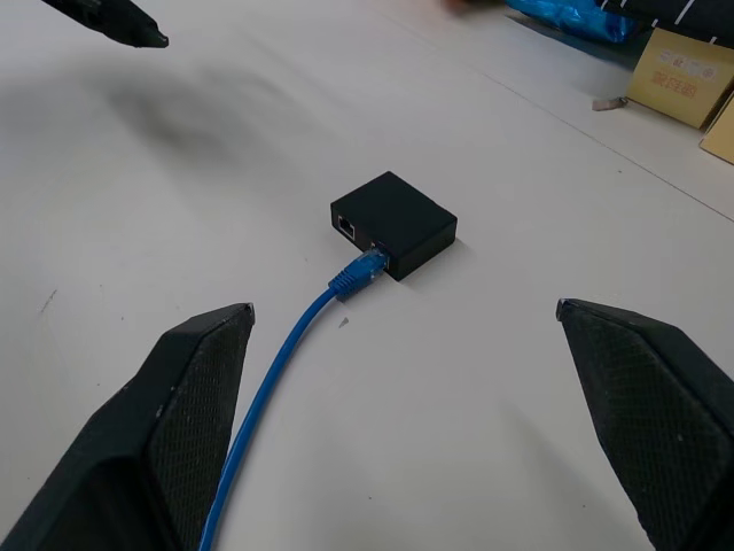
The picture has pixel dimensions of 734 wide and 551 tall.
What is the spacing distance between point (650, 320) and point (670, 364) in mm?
13

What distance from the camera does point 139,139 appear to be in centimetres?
31.3

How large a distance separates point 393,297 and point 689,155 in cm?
23.9

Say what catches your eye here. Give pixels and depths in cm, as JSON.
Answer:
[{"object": "unlabelled small black box", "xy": [396, 222], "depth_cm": 23.8}]

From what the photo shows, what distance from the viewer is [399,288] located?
0.762ft

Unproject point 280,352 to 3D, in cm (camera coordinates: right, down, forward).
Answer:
(-3.6, 3.5, 20.1)

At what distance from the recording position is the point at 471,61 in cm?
38.5

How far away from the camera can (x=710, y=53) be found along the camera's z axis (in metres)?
0.298

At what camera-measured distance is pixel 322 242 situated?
0.825 feet

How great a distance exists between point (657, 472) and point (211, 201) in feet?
0.848

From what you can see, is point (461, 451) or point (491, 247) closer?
point (461, 451)

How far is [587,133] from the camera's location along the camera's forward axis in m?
0.321

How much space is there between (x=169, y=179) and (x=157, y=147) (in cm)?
3.7

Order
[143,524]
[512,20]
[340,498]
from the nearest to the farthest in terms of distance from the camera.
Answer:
[143,524] → [340,498] → [512,20]

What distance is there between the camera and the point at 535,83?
0.361 metres

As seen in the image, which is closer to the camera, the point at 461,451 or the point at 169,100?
the point at 461,451

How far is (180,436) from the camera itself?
0.210ft

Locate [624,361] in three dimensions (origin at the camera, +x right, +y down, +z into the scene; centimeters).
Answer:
(4.5, 1.5, 7.7)
